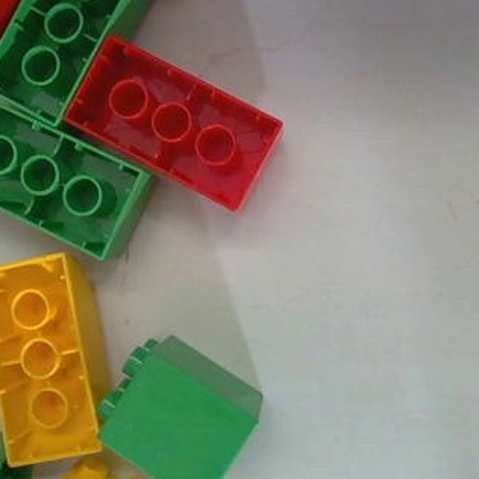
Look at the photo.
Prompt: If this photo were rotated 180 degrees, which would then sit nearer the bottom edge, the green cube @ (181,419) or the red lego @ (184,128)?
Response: the red lego

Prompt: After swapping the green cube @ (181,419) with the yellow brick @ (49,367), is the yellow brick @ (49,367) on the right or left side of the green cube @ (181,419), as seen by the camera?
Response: right

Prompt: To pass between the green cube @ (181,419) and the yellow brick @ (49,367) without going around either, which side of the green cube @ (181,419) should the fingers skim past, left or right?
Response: left

